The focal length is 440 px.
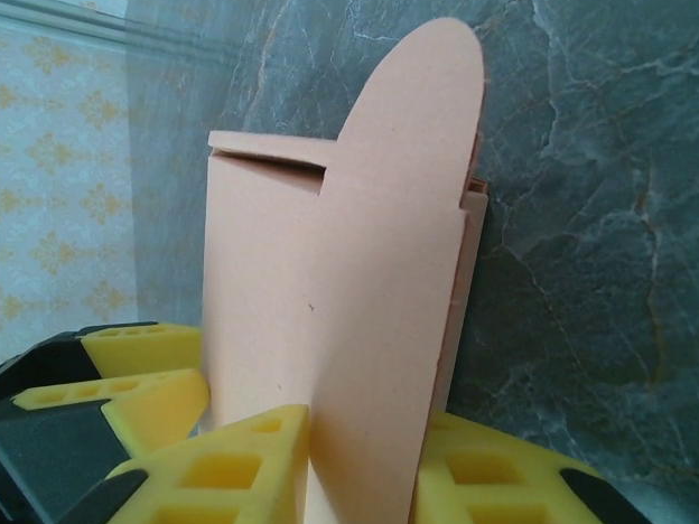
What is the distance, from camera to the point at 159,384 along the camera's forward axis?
161 millimetres

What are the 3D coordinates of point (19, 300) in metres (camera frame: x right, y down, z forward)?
(-0.439, 0.051, 0.580)

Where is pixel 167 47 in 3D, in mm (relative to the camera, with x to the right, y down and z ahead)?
(-168, -199, 401)

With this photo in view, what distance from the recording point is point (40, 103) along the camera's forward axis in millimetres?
604

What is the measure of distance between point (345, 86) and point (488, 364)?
0.365 ft

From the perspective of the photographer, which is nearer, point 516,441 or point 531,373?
point 516,441

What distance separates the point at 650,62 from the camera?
3.17 inches

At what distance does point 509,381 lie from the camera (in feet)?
0.358

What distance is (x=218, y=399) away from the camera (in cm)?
16.4

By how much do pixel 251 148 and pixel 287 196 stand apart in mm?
29

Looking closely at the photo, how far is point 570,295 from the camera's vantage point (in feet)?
0.311

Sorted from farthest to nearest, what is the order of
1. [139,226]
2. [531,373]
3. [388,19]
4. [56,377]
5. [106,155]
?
1. [106,155]
2. [139,226]
3. [56,377]
4. [388,19]
5. [531,373]

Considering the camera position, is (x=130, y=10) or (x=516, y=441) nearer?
(x=516, y=441)

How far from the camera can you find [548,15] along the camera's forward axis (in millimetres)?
96

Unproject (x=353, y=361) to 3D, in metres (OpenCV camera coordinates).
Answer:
(0.001, 0.018, 0.078)

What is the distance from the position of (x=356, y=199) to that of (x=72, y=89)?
28.41 inches

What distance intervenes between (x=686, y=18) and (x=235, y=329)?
135 mm

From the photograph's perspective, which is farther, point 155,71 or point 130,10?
point 130,10

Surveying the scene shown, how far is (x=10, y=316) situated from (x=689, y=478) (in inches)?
27.95

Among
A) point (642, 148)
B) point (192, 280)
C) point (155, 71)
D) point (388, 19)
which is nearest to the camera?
point (642, 148)

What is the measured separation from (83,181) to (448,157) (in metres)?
0.701

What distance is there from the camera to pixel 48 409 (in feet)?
0.475

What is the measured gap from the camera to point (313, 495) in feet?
0.297
